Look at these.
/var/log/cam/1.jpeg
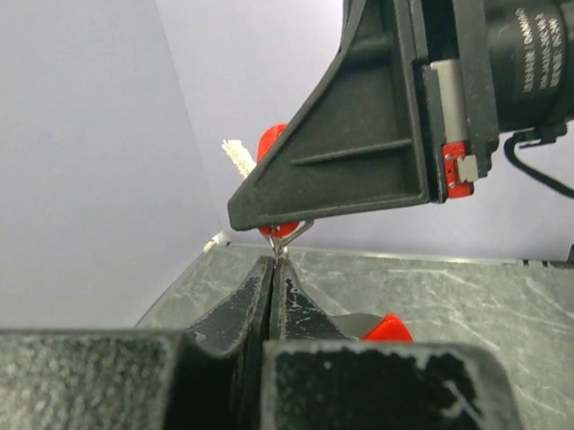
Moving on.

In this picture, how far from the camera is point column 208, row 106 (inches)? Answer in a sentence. That's 30.7 in.
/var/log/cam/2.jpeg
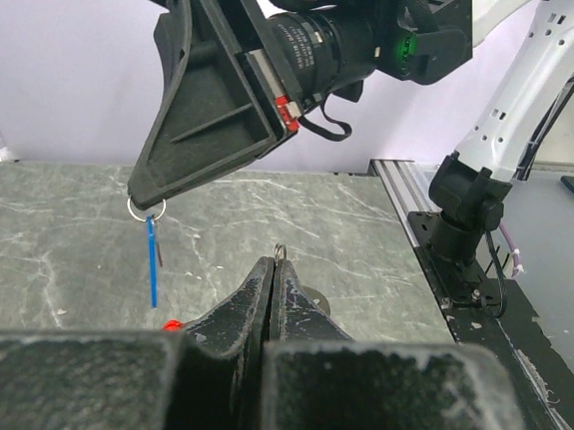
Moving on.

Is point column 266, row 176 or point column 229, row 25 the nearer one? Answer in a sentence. Pretty sure it's point column 229, row 25.
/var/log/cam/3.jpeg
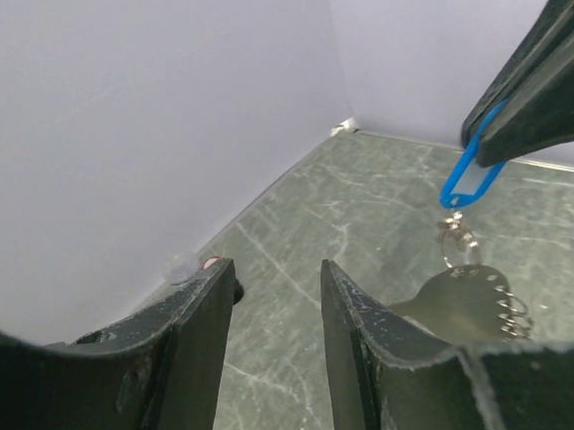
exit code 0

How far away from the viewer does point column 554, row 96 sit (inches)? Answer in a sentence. It's 4.7 in away.
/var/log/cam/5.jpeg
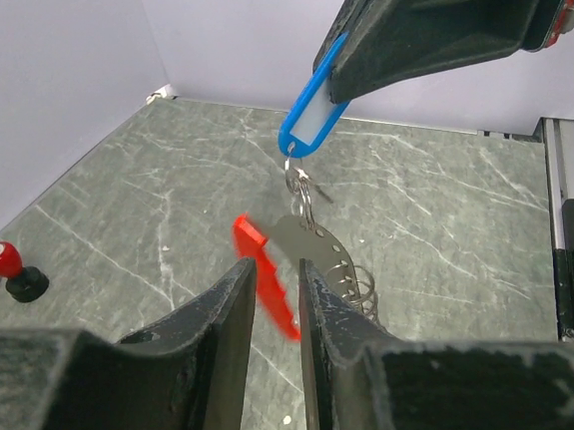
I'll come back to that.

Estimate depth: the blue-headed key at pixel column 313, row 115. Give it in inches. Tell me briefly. Maybe 5.3 in.
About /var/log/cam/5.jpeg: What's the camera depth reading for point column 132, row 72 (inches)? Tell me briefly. 29.9 in.
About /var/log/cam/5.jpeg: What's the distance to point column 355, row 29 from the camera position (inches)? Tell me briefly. Maybe 4.9 in.
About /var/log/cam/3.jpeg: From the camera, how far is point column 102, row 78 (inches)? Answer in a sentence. The depth is 20.8 in.
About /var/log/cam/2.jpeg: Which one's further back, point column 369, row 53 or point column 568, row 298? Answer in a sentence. Point column 568, row 298 is further away.
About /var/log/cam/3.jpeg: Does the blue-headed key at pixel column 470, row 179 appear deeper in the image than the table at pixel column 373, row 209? No
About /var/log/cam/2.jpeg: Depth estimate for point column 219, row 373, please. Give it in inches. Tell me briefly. 1.7 in or so.
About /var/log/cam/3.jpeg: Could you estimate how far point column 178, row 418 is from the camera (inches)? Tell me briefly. 3.0 in or so.
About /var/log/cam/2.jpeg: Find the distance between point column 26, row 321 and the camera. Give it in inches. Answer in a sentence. It's roughly 16.8 in from the lens.
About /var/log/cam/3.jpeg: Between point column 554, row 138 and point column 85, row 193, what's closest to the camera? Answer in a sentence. Point column 554, row 138 is the nearer one.
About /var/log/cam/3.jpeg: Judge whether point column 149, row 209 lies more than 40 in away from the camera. No
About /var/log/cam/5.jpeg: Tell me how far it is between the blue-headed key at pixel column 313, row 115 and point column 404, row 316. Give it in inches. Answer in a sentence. I'd say 12.7 in.
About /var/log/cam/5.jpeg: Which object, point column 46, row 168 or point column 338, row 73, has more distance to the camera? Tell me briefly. point column 46, row 168
